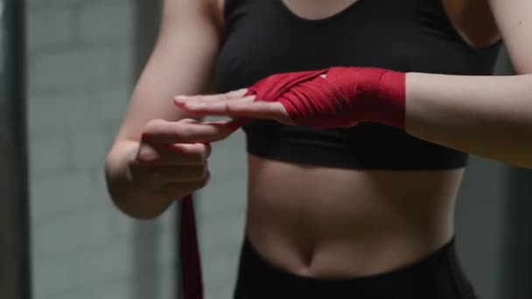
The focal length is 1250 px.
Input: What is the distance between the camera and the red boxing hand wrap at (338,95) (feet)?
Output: 4.2 ft
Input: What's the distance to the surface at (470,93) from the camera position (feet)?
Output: 4.1 ft
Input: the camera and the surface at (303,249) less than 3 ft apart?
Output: no
